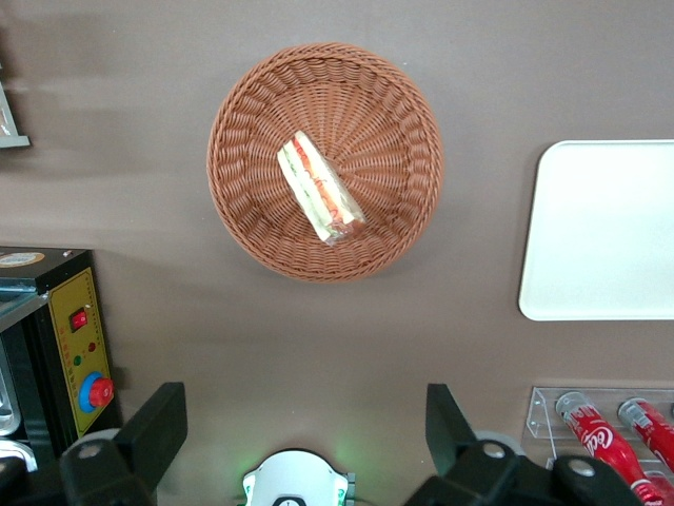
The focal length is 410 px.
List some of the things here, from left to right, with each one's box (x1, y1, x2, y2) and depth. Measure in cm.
black yellow machine: [0, 246, 121, 470]; 54.9 cm
brown wicker basket: [207, 43, 443, 283]; 53.2 cm
wrapped sandwich: [277, 131, 365, 246]; 47.2 cm
white rectangular tray: [519, 140, 674, 320]; 59.2 cm
clear plastic bin: [521, 387, 674, 482]; 70.7 cm
red soda can: [556, 392, 663, 506]; 58.3 cm
red soda can: [618, 398, 674, 470]; 64.3 cm

